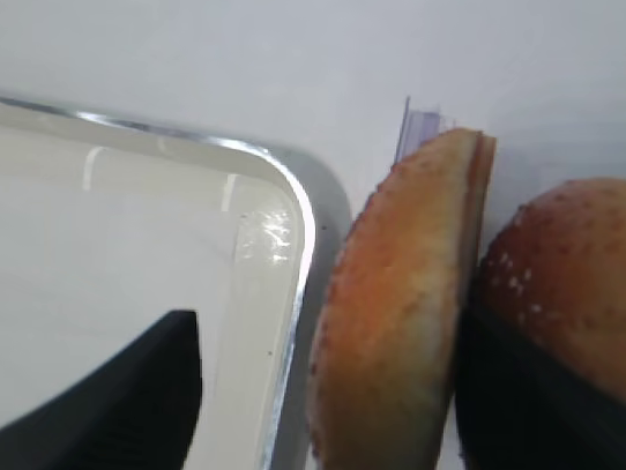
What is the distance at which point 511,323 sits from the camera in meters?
0.108

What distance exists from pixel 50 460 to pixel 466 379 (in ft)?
0.256

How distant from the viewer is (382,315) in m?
0.097

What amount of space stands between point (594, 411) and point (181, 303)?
157 millimetres

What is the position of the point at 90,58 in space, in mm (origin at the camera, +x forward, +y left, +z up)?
(211, 81, 65)

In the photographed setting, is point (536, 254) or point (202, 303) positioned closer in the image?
point (536, 254)

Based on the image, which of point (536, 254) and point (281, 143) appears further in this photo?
point (281, 143)

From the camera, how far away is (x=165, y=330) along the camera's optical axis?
4.20 inches

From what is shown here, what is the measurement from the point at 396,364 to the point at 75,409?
0.049m

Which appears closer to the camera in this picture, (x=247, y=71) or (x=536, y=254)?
(x=536, y=254)

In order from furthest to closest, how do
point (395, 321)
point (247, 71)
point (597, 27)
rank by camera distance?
point (247, 71)
point (597, 27)
point (395, 321)

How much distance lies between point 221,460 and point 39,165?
129 millimetres

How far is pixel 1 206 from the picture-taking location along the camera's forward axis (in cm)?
22.1

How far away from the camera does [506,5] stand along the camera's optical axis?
18.0cm

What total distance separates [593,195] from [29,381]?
0.210m

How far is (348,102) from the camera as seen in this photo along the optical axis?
19.2cm

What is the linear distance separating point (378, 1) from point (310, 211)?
76mm

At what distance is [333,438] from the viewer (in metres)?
0.105

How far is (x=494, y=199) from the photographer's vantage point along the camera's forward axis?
0.606 ft

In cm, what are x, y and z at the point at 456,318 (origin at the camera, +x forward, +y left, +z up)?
(9.8, -2.5, -1.4)

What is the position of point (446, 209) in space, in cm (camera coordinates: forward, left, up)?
(9.9, -2.4, 0.4)

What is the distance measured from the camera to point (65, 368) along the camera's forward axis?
0.220 meters

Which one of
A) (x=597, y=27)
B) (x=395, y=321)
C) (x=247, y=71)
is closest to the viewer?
(x=395, y=321)
